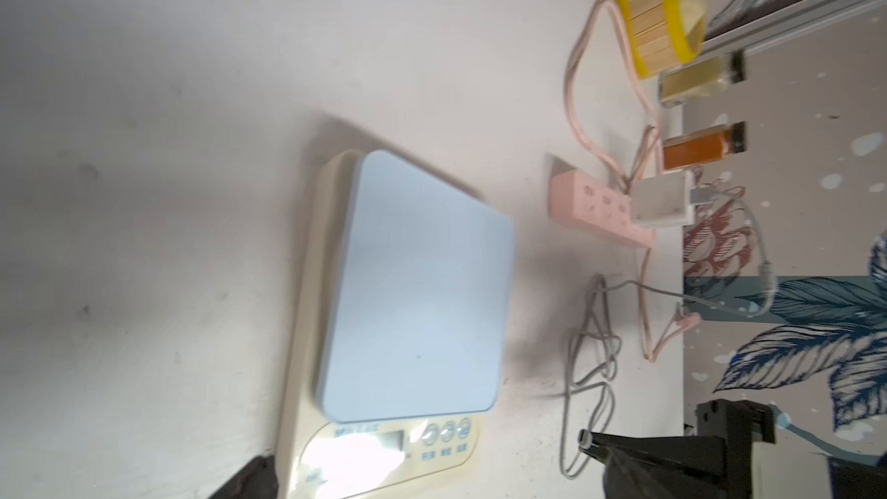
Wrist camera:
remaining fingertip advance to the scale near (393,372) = 7.0 centimeters
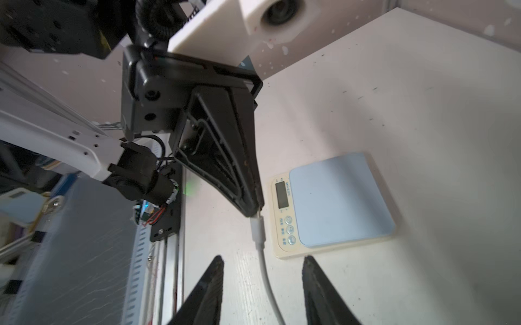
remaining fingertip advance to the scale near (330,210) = 15.0 centimeters
